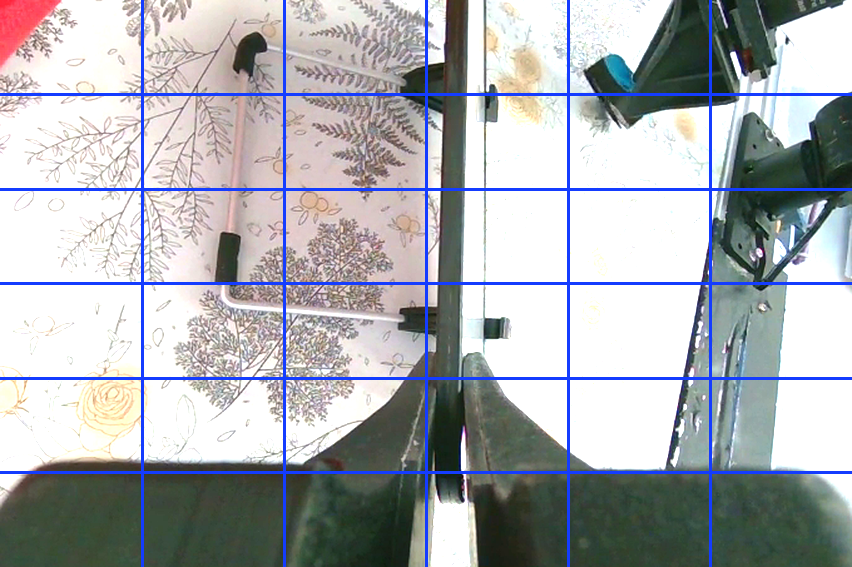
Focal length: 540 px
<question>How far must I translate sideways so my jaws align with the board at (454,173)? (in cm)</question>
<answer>Right 0.1 centimeters</answer>
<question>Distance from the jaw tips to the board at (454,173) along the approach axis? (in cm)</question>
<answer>1.6 centimeters</answer>
